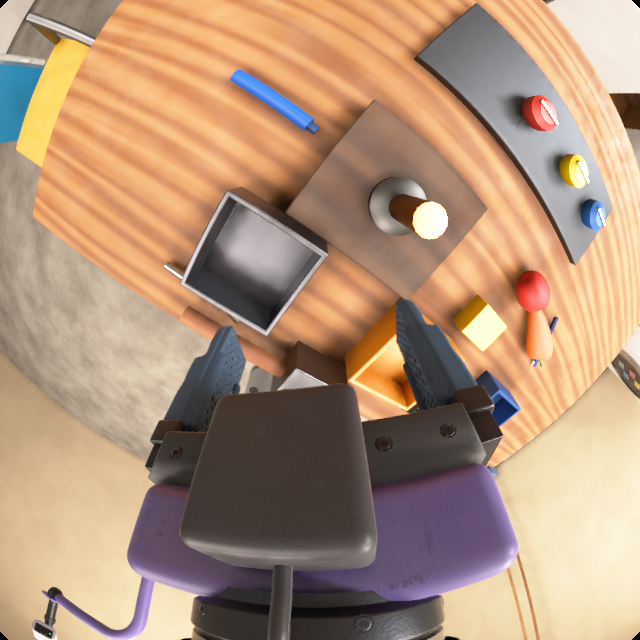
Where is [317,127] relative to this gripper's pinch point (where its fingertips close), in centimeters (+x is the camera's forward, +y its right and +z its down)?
(5.1, 0.0, -19.0)

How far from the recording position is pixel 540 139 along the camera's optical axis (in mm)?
191

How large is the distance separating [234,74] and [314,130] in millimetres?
103

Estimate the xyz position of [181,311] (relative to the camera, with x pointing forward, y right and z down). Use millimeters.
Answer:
(321, -182, -11)

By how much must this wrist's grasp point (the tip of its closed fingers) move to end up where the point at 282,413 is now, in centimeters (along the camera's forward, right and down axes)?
(-10.8, -0.5, 1.0)

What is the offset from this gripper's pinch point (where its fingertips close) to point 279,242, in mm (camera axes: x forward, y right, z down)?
(118, -41, -90)

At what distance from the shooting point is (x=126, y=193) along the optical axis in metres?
0.24

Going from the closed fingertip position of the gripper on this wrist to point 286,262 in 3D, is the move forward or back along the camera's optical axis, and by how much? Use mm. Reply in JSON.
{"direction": "forward", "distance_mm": 130}

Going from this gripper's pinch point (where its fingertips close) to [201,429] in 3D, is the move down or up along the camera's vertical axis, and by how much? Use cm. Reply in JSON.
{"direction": "down", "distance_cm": 3.8}

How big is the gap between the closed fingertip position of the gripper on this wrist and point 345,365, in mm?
220

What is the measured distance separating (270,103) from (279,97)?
0.01 meters

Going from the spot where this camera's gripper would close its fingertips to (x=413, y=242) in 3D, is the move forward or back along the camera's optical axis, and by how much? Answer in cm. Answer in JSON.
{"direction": "forward", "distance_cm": 9.3}

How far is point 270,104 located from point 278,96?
0.01 m

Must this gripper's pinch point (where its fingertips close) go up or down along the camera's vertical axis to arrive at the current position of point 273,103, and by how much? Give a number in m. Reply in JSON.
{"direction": "up", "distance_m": 0.211}

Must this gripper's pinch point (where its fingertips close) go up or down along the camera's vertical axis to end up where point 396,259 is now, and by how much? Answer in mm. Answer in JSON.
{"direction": "up", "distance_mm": 69}

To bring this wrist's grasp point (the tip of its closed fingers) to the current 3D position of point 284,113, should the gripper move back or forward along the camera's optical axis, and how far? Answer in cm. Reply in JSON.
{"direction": "forward", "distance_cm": 4.2}

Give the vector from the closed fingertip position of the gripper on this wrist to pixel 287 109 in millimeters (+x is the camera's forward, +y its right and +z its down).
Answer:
(38, -28, -204)

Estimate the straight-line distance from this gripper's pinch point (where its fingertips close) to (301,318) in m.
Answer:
0.17

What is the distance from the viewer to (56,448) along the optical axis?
1.47m

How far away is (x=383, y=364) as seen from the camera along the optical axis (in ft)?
1.19
